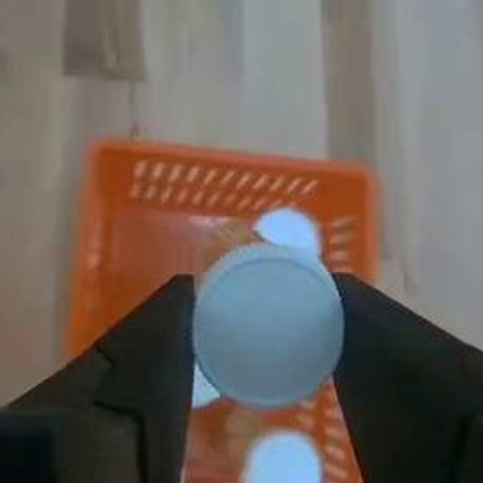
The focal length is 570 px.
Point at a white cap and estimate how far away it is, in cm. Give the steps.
Position in the image: (269, 319)
Endpoints: (267, 244), (267, 407)
Size in pixels = 407 - 244 = 163 px
Real size ≈ 2.7 cm
Distance = focal length × real size / size in pixels = 570 × 2.7 / 163 = 9.4 cm
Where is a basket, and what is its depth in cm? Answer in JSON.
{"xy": [164, 189], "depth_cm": 24.2}
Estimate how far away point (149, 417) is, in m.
0.063
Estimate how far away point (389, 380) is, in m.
0.077
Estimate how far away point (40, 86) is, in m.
0.262
